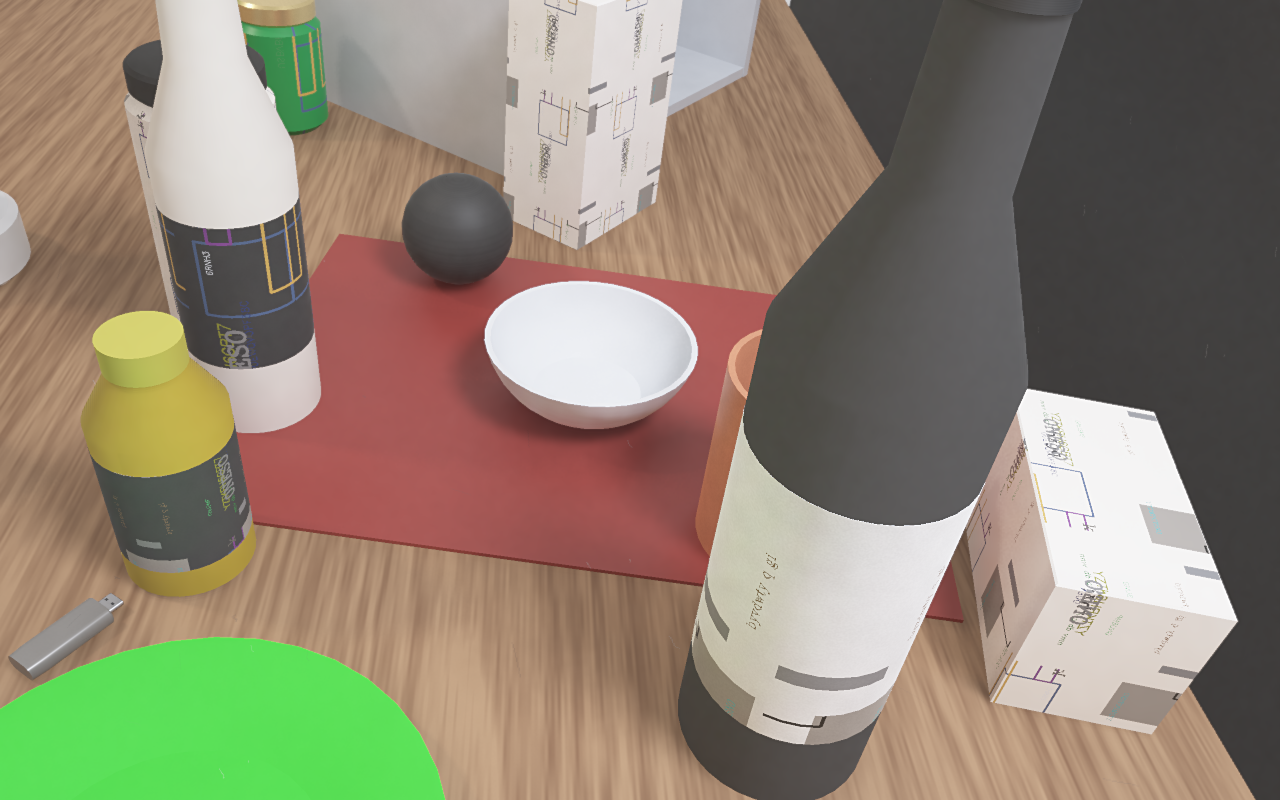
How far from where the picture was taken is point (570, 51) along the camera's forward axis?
0.59m

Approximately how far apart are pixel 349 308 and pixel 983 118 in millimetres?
435

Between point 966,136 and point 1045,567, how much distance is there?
8.47 inches

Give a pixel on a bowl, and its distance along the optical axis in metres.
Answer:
[590, 352], 0.567 metres

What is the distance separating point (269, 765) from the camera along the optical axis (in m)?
0.36

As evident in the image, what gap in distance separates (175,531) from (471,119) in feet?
1.42

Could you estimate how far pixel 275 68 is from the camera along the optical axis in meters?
0.71

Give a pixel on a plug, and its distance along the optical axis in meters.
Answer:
(64, 636), 0.385 meters

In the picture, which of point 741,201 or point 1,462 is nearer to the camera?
point 1,462

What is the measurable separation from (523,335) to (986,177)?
13.64 inches

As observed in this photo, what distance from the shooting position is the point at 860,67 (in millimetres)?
1585

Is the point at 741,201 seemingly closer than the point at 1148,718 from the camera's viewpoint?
No

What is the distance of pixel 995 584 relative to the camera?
440mm

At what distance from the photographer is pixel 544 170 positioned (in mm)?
651

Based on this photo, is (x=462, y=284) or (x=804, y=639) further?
(x=462, y=284)

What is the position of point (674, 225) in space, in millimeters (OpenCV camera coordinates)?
(25, -125, 712)

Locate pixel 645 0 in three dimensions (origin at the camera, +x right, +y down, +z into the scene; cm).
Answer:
(0.3, -24.4, 60.8)

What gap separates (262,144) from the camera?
416 mm

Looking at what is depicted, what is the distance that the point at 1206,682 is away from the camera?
75.5 centimetres
